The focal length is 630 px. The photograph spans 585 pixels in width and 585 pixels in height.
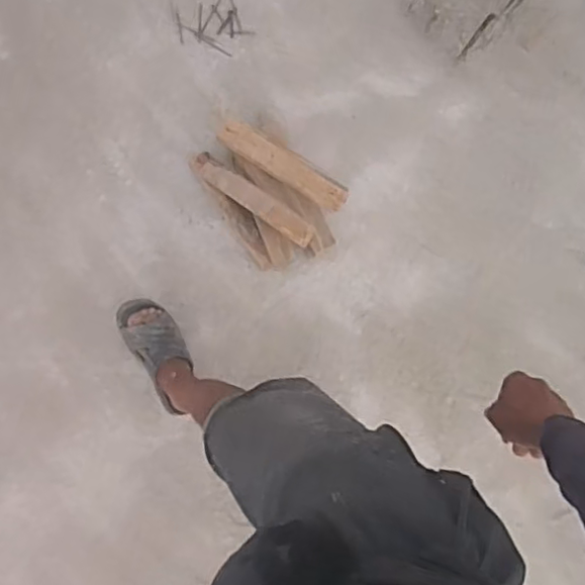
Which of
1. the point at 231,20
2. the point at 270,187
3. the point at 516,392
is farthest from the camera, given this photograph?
the point at 231,20

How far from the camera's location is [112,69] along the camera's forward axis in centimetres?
158.0

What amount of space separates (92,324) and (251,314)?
40.1cm

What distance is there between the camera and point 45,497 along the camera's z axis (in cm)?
151.6

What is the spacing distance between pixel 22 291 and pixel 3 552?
1.965 feet

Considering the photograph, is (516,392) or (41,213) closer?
(516,392)

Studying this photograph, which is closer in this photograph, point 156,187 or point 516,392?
point 516,392

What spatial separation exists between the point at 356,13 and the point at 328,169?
1.478 ft

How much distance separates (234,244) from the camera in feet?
4.955

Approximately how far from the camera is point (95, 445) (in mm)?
1533

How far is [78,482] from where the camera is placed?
60.00 inches

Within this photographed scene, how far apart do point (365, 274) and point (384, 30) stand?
654 millimetres

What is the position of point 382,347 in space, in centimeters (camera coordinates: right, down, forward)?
(21.7, 12.6, 154.0)

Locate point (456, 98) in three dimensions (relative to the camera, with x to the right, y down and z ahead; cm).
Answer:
(41.1, -48.9, 153.6)

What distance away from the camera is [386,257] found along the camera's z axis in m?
1.531

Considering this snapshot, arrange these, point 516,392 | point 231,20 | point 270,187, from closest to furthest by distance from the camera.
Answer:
point 516,392
point 270,187
point 231,20

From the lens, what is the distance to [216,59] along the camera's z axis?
158.2cm

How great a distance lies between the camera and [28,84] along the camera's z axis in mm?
1588

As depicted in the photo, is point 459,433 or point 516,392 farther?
point 459,433

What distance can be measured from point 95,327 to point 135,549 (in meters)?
0.522

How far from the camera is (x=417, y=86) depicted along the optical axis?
5.111 feet

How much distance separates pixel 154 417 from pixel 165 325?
250 mm

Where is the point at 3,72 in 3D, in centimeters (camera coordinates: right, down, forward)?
(-75.8, -58.0, 159.8)
